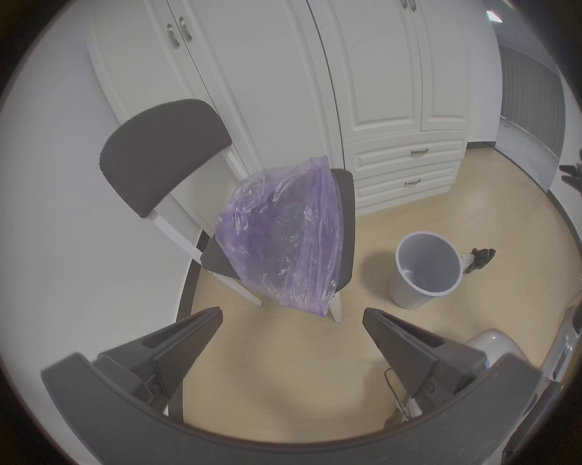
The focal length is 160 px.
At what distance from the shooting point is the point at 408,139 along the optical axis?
0.527 m

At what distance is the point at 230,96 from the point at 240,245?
0.494 m

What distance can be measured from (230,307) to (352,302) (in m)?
0.583

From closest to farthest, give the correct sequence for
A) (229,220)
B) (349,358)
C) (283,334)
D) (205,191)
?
1. (229,220)
2. (349,358)
3. (283,334)
4. (205,191)

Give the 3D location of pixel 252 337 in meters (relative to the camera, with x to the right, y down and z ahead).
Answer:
(-0.168, 0.460, 0.603)

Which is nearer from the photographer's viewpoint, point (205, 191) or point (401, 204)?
point (205, 191)

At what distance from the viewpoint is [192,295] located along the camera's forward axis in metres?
0.825

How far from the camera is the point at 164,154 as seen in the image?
279 millimetres

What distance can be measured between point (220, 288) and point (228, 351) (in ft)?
1.154

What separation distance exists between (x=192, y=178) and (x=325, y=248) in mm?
645

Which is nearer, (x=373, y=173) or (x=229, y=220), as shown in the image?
(x=229, y=220)

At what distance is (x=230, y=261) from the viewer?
0.950ft

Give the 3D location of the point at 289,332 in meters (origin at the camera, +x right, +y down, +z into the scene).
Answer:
(-0.006, 0.410, 0.583)

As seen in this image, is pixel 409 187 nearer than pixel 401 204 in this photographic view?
Yes

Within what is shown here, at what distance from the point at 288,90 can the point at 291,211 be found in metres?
0.428

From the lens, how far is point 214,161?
0.550 metres

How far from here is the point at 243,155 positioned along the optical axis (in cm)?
55.8

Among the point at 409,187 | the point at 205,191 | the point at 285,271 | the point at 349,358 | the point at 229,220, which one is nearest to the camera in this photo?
the point at 285,271

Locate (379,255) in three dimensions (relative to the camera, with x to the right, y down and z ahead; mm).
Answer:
(422, 108, 680)

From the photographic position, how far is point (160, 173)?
0.909 feet

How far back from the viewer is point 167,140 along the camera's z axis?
28.1 centimetres

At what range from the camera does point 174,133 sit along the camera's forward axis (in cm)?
29.3

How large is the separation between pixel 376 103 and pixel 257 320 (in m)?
1.023
